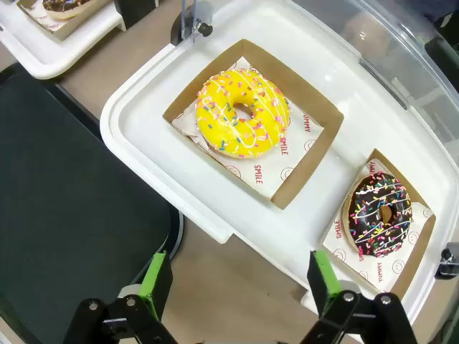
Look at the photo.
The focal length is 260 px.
The donut near <237, 136> is roughly 9.1 centimetres across.
Along the camera's viewing axis, the donut near <237, 136> is 23.5 centimetres out.
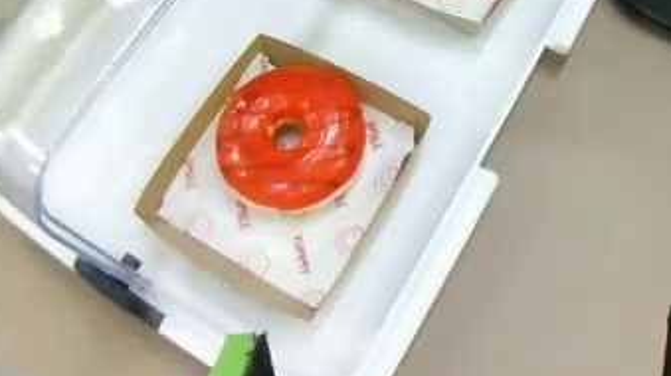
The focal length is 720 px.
Along the camera's viewing axis, the donut near <291, 141> is 45.0 centimetres out.
